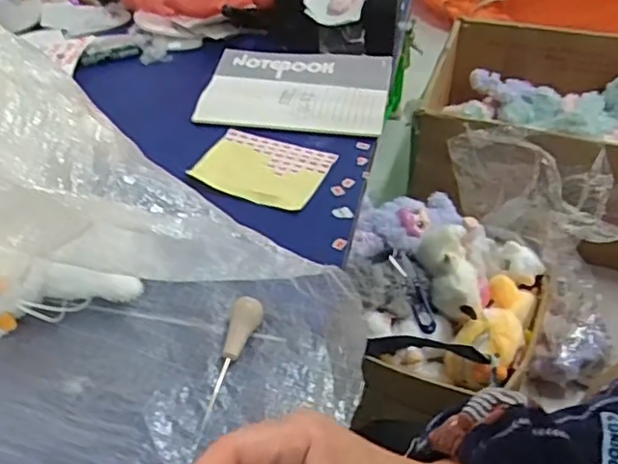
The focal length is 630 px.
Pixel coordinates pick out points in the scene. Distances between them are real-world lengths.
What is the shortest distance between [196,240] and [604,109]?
49.76 inches

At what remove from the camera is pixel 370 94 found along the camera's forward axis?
0.702 m

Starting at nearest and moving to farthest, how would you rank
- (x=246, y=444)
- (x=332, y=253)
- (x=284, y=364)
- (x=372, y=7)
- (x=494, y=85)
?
(x=246, y=444) → (x=284, y=364) → (x=332, y=253) → (x=372, y=7) → (x=494, y=85)

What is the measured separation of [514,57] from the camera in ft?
4.750

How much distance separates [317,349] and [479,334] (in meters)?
0.437

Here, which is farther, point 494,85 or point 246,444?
point 494,85

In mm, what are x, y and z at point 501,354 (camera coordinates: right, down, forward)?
(245, 156, 802)

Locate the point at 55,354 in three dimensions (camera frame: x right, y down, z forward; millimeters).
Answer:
(-174, 84, 432)

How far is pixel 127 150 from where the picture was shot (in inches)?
19.12

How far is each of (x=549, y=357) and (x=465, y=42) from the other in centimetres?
77.0

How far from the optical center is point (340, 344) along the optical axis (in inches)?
17.14

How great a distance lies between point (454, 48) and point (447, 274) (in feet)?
2.389

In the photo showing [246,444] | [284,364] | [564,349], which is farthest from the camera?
[564,349]

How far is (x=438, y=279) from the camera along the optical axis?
33.31 inches

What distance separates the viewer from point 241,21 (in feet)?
2.602

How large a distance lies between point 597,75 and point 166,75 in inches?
44.54

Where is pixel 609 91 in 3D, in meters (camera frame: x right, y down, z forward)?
(0.669, -0.313, 1.401)

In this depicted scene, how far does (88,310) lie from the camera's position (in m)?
0.464

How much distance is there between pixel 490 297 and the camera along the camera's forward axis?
85.7 cm

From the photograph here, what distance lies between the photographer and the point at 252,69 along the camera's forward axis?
0.734 meters

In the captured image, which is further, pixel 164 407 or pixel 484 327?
pixel 484 327

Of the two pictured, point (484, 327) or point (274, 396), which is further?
point (484, 327)

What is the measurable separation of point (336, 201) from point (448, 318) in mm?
366
